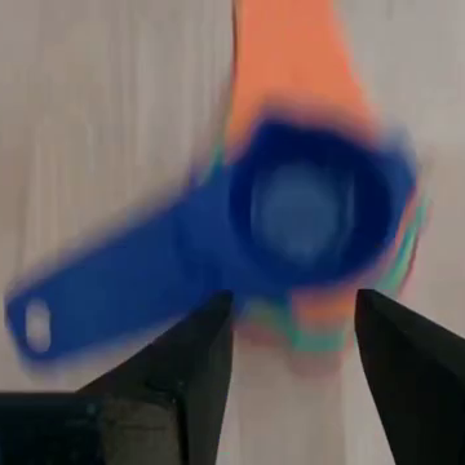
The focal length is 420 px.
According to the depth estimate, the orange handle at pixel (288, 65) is 20.1 centimetres from the camera.
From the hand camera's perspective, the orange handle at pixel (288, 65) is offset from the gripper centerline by 6.2 centimetres up.
